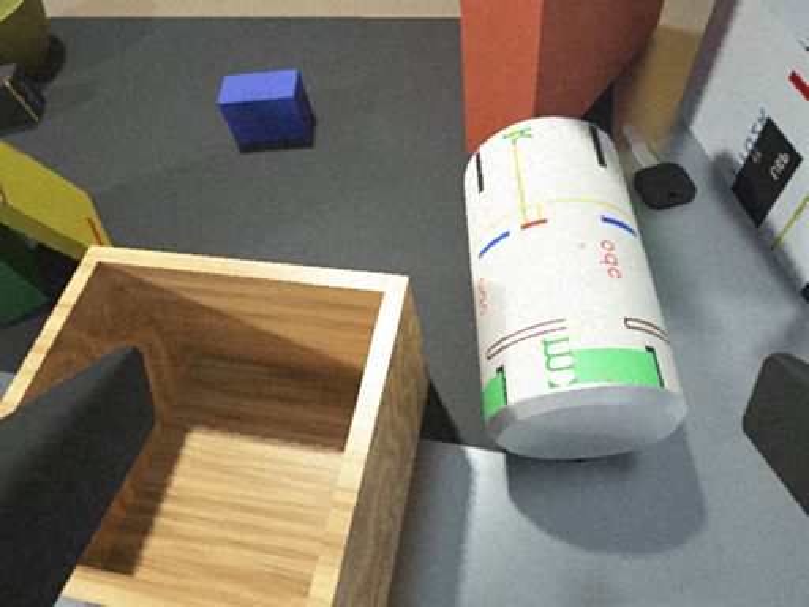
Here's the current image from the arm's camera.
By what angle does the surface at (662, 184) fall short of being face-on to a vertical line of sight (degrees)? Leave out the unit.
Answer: 1
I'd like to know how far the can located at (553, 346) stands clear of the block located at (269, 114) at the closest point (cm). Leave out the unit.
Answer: 12
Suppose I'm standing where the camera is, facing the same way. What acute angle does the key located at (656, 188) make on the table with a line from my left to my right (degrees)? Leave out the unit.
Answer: 78
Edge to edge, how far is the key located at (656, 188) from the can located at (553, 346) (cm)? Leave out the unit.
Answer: 3
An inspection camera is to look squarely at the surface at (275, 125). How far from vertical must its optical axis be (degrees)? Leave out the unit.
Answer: 90
